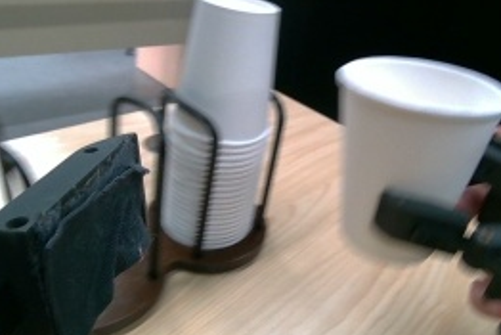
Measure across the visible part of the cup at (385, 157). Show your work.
Real size ~ 10.8 cm
Endpoints: (343, 233), (439, 63)
Size in pixels = sqrt((439 - 343)**2 + (233 - 63)**2) = 195 px
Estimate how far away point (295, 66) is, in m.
1.392
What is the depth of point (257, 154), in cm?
30.9
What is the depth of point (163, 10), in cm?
165.2
